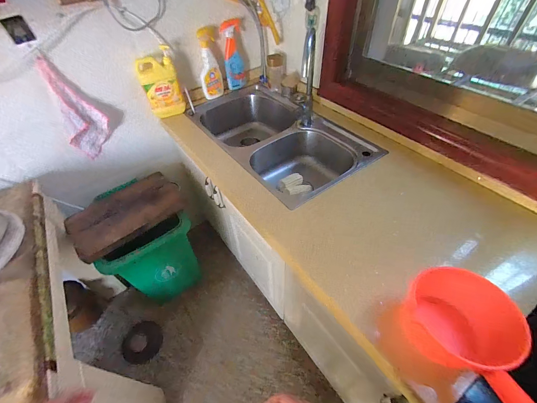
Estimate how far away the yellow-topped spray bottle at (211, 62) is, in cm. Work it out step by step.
Edge pixels: (202, 26), (215, 98)
Real size ≈ 32.5 cm
Apparent size = √((215 − 202)² + (98 − 26)²) = 73 px
Focal length ≈ 250 px
Depth = focal length × real size / apparent size = 250 × 32.5 / 73 = 111.3 cm
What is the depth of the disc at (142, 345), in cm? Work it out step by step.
Edge pixels: (142, 320), (142, 364)
Real size ≈ 22.3 cm
Apparent size = 364 − 320 = 44 px
Depth = focal length × real size / apparent size = 250 × 22.3 / 44 = 126.7 cm
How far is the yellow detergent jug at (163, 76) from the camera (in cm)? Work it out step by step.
Edge pixels: (160, 44), (180, 114)
Real size ≈ 30.0 cm
Apparent size = √((180 − 160)² + (114 − 44)²) = 73 px
Depth = focal length × real size / apparent size = 250 × 30.0 / 73 = 102.7 cm
